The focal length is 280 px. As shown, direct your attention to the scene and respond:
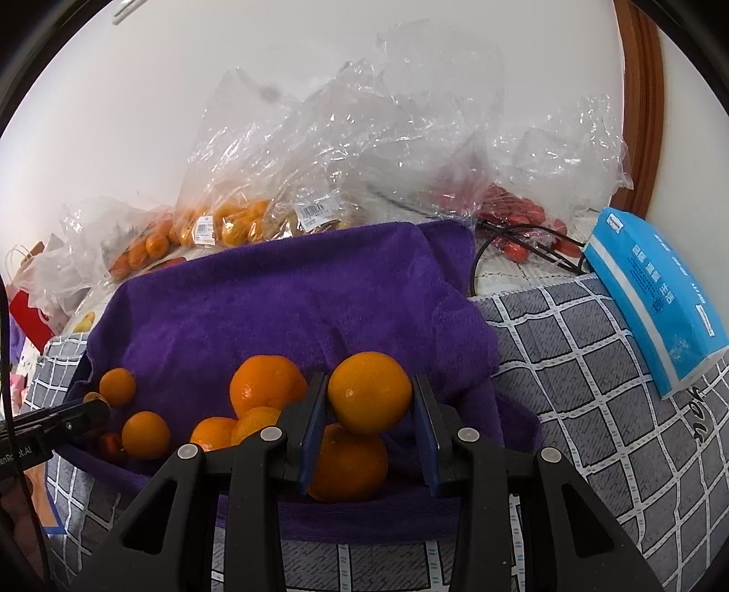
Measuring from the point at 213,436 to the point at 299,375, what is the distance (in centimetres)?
5.4

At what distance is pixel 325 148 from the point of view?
0.800ft

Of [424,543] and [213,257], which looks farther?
[213,257]

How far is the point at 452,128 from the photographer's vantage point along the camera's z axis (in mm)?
175

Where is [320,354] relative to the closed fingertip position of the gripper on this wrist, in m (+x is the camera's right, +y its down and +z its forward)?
(-0.033, -0.008, 0.050)

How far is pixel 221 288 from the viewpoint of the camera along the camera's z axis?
24.1 cm

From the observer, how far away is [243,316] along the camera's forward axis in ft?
0.70

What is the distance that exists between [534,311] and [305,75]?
1.217 ft

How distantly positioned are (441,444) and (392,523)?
4.9cm

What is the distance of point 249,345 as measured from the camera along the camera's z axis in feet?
0.62

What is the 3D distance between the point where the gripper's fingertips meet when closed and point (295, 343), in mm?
80

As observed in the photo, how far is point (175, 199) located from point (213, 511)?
1.586 ft

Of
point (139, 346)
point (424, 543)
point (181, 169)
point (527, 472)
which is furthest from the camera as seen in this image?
point (181, 169)

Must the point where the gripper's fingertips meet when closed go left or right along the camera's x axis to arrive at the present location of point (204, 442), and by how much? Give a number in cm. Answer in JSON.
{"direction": "left", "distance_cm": 8.0}

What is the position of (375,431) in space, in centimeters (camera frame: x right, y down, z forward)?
(0.2, 4.7, 10.2)

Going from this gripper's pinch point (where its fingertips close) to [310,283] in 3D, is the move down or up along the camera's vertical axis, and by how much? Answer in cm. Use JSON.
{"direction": "up", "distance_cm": 5.9}

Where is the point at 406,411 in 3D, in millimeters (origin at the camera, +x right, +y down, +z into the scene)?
(14, 40, 106)

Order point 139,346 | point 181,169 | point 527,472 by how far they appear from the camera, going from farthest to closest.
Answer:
1. point 181,169
2. point 139,346
3. point 527,472

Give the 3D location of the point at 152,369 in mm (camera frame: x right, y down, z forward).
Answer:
(-185, 49, 182)

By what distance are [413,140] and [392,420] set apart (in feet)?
0.68

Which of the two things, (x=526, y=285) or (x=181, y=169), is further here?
(x=181, y=169)

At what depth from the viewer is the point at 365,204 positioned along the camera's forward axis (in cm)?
26.0

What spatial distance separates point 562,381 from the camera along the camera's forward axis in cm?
14.4

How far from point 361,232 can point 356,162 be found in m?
0.07

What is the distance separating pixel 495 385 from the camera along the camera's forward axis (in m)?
0.15

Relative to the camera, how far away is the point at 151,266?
32.1 cm

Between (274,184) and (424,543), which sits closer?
(424,543)
